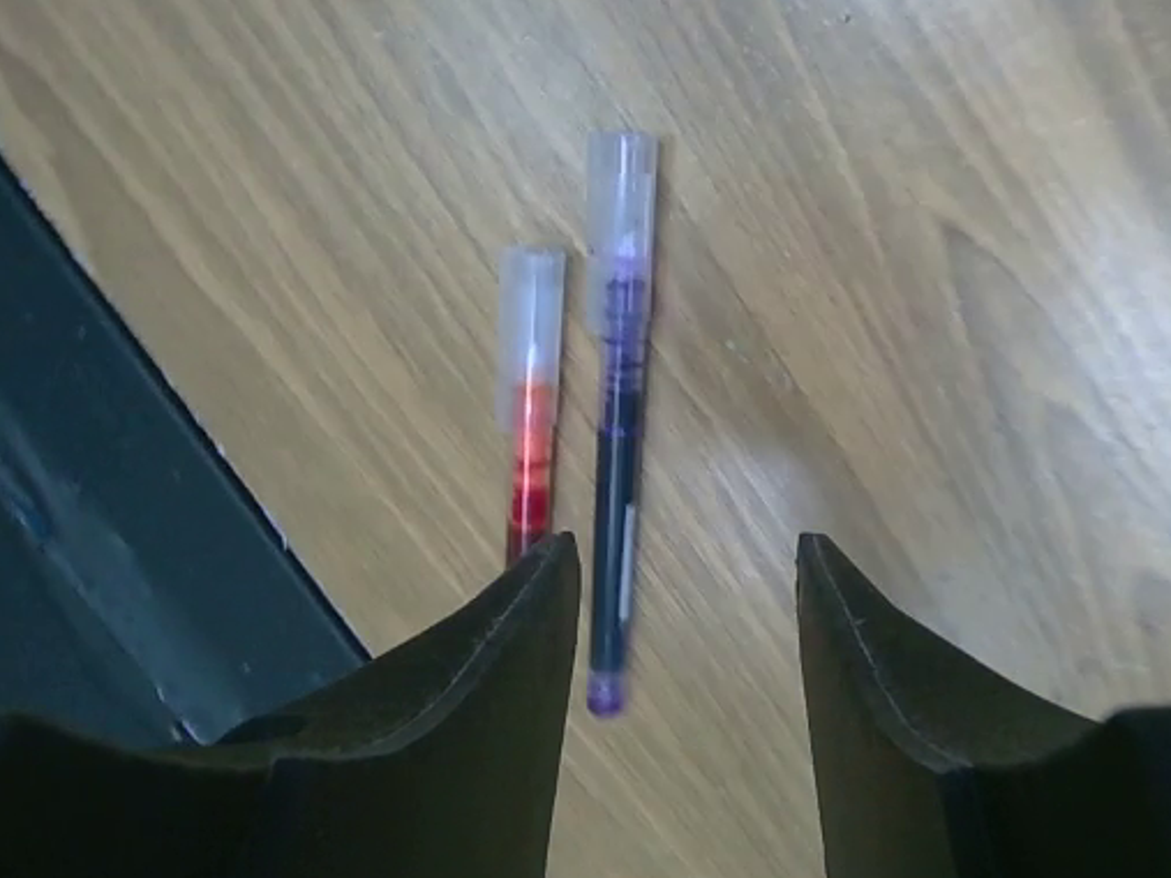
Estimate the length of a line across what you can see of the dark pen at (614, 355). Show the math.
Real size ~ 14.0 cm
Endpoints: (598, 715), (624, 133)
Size in pixels = sqrt((624 - 598)**2 + (715 - 133)**2) = 583 px
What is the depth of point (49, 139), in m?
0.216
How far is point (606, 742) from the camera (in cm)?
24.2
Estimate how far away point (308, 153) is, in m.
0.207
